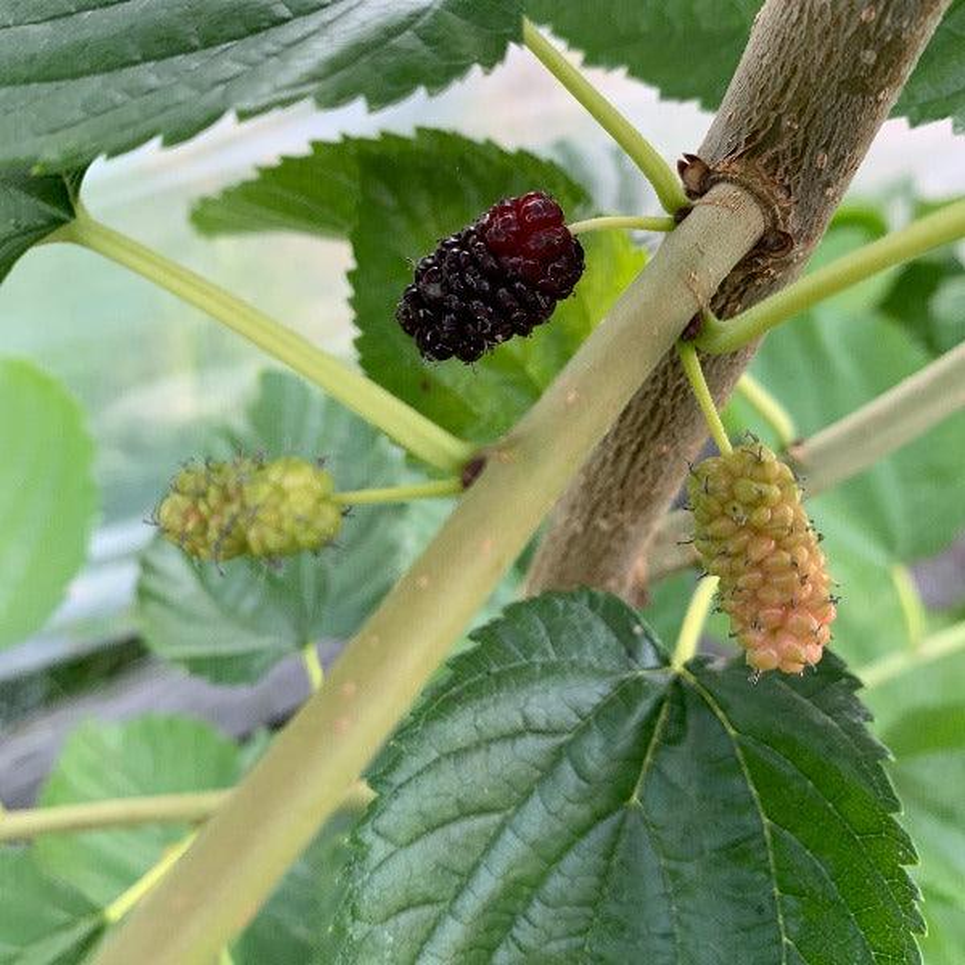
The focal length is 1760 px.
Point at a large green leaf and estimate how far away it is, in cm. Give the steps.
Position in the image: (629, 809)
Endpoints: (378, 800), (899, 829)
Span in pixels = √((899 − 378)² + (829 − 800)²) = 522 px
True span ≈ 6.1 cm
Depth = focal length × true span ÷ span in pixels = 1760 × 6.1 ÷ 522 = 20.6 cm
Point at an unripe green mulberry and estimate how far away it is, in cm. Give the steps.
Position in the image: (763, 557)
Endpoints: (729, 455), (800, 671)
Span in pixels = √((800 − 729)² + (671 − 455)²) = 227 px
True span ≈ 2.3 cm
Depth = focal length × true span ÷ span in pixels = 1760 × 2.3 ÷ 227 = 17.8 cm
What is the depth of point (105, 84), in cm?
18.3
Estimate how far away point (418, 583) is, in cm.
16.7
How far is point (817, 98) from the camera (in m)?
0.197
